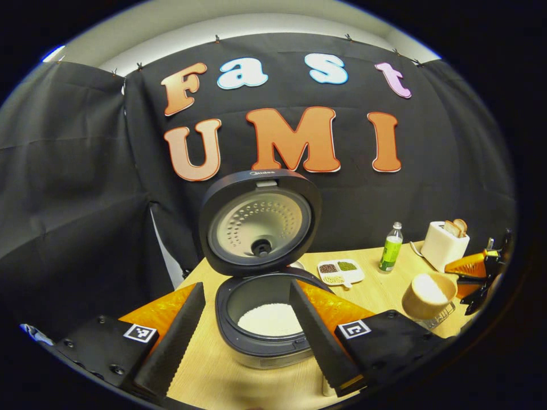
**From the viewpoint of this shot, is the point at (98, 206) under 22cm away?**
No

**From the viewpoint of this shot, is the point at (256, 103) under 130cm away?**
Yes

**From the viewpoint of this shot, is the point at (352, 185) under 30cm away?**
No

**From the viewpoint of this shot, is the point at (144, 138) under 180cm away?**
Yes

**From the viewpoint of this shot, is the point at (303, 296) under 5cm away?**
No

